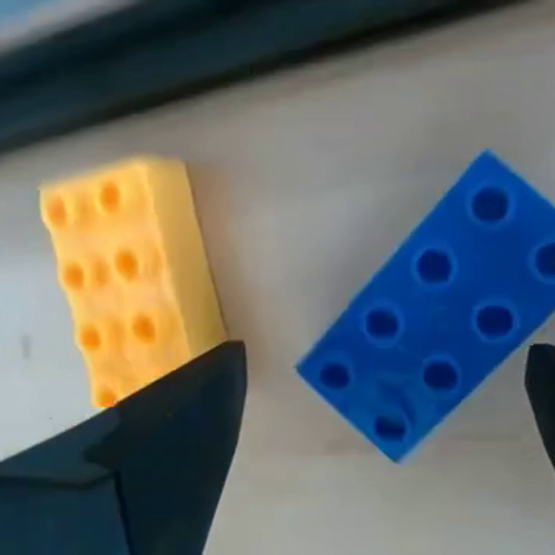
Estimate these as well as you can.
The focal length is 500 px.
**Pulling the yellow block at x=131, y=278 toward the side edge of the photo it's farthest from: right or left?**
right

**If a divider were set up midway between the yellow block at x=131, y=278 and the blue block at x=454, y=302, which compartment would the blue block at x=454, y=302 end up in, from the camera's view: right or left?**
right

